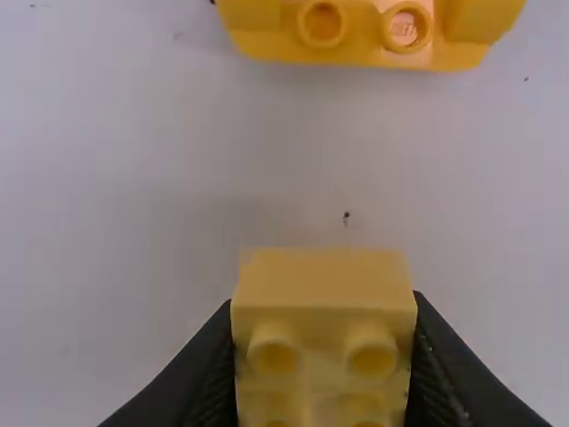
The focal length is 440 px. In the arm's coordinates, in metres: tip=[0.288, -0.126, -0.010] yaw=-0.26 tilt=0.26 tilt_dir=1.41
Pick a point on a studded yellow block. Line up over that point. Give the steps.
Studded yellow block: pixel (322, 342)
Where the gripper would land: (322, 320)
Offset right in the image ≈ 0.000 m
Offset up in the image ≈ 0.006 m (as if seen from straight overhead; perspective puts the point's pixel below the landing spot)
Image right, in the arm's axes = (cos(yaw), sin(yaw)) = (cos(-0.26), sin(-0.26)) = (0.966, -0.257)
Image up, in the arm's axes = (-sin(yaw), cos(yaw)) = (0.257, 0.966)
Move = offset right · image right + offset up · image up = 0.000 · (0.966, -0.257) + 0.006 · (0.257, 0.966) = (0.002, 0.006) m
Target = tip + move = (0.288, -0.126) + (0.002, 0.006) = (0.290, -0.120) m
Length of the move = √(0.002² + 0.006²) = 0.006 m
Lined up to begin with (within 0.02 m)? 0.006 < 0.02, so yes
